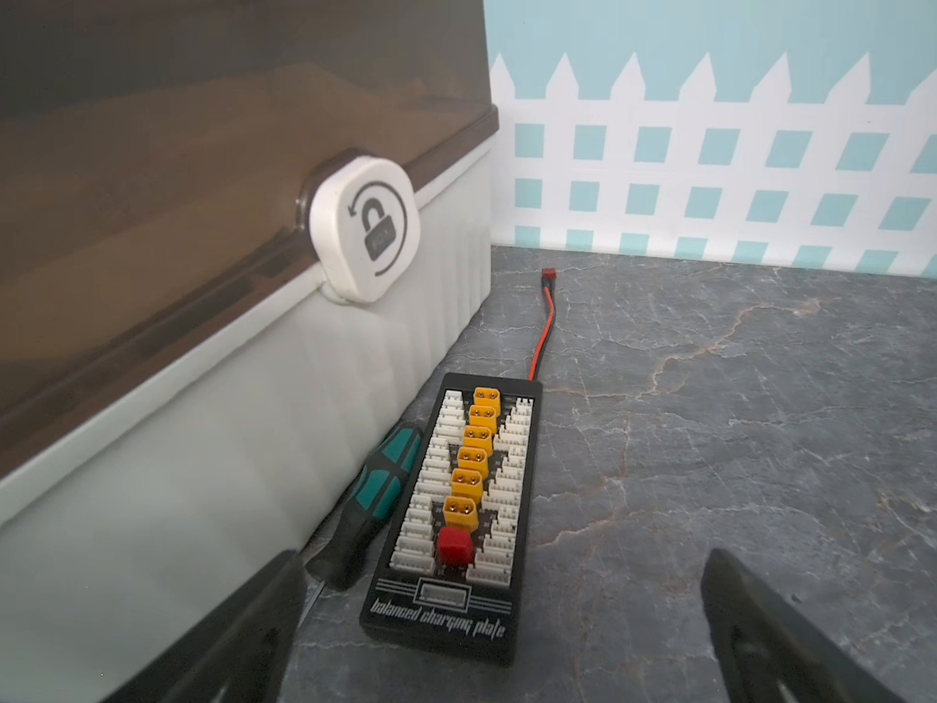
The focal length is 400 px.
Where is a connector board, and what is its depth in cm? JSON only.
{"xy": [444, 596], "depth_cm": 17.3}
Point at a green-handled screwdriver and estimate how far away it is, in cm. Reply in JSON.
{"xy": [388, 464], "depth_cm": 21.3}
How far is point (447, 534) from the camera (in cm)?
18.4
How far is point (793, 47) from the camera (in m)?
0.326
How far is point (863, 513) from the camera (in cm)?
21.1
